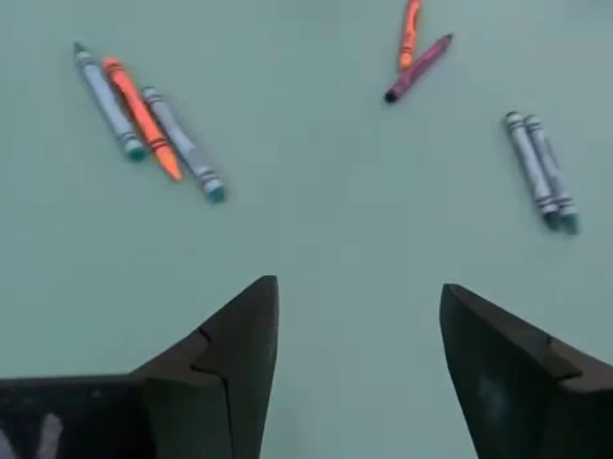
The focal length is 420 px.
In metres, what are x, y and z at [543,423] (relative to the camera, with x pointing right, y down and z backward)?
(0.038, 0.032, -0.065)

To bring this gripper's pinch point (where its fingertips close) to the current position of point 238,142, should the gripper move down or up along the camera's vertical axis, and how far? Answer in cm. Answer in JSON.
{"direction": "up", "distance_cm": 6.9}

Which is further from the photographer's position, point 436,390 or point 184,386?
point 436,390

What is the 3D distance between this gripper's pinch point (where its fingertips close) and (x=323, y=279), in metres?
0.10

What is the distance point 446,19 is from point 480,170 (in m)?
0.14

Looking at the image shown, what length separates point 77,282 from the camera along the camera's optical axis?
19.3 cm

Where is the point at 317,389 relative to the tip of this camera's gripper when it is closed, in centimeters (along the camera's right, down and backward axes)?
(-1.0, 5.2, -7.5)

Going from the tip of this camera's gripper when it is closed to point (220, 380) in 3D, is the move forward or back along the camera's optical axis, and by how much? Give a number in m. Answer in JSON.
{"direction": "back", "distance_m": 0.049}

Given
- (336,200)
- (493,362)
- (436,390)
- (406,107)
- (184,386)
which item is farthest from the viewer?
(406,107)

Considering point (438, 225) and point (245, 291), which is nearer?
point (245, 291)

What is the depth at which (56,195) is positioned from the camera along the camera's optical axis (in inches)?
8.29

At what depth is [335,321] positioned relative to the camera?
0.20 m

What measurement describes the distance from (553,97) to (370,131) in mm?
155

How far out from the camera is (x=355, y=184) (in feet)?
0.78

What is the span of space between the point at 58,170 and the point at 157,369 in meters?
0.19

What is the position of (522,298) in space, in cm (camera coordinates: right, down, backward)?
(11.8, 3.8, -21.9)

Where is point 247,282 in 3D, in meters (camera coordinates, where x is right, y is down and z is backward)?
(-0.029, 0.026, -0.203)

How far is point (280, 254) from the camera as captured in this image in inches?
8.34

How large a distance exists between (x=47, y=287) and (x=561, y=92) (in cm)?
35.5

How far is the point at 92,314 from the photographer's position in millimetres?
185

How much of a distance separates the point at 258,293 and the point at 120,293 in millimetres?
123

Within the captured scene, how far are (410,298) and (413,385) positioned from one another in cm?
4.3

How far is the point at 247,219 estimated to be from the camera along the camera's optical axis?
0.717 feet

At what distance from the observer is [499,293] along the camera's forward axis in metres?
0.22

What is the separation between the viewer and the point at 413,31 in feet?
0.99

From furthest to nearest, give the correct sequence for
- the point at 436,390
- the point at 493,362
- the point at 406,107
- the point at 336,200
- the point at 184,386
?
the point at 406,107 → the point at 336,200 → the point at 436,390 → the point at 493,362 → the point at 184,386

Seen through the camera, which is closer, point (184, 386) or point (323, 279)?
point (184, 386)
